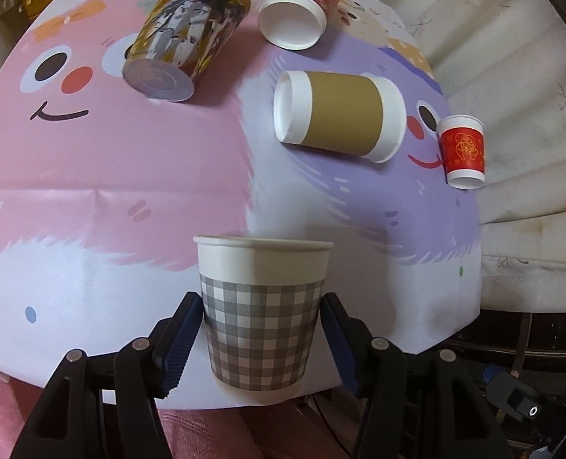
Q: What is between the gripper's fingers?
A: A checked paper cup
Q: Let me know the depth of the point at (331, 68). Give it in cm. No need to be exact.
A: 22
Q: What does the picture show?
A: A black gripper is around a checked paper cup on a cartoon-printed surface, with other cups nearby.
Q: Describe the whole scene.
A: A black two-fingered gripper reaches in from the bottom of the view around a grey-and-white checked cup. Other cups, including a brown one lying on its side and a small red one, are spread over a surface printed with pink and purple cartoon faces. Pale, wrinkled fabric is visible on the right.
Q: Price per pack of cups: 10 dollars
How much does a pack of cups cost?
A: 10 dollars
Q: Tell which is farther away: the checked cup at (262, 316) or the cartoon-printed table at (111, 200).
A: cartoon-printed table
